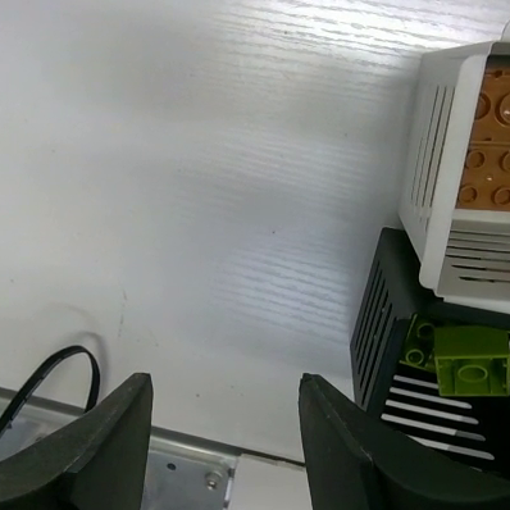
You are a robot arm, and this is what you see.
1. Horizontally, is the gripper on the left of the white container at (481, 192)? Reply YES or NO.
YES
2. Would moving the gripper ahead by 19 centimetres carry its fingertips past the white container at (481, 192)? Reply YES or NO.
YES
